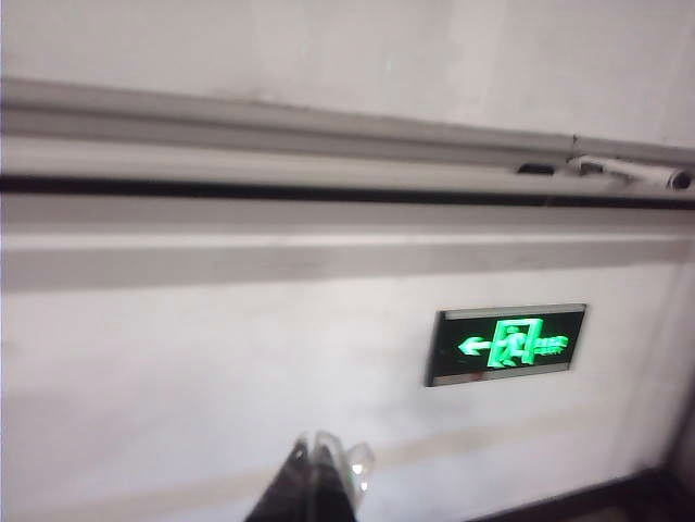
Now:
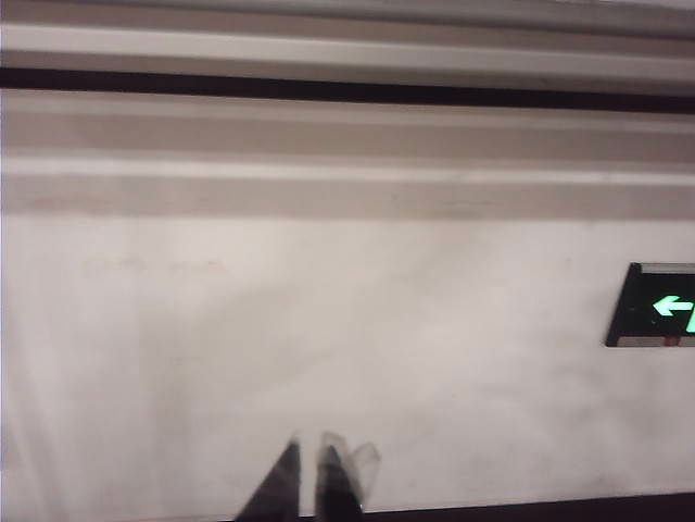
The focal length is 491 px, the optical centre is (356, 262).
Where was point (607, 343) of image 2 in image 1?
[427, 383]
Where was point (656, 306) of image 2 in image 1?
[461, 347]
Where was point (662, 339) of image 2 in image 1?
[470, 376]
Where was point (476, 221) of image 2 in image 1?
[300, 282]
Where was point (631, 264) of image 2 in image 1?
[437, 312]
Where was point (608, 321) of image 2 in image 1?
[425, 363]
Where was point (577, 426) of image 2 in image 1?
[409, 464]
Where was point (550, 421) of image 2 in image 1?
[384, 463]
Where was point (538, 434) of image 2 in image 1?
[375, 478]
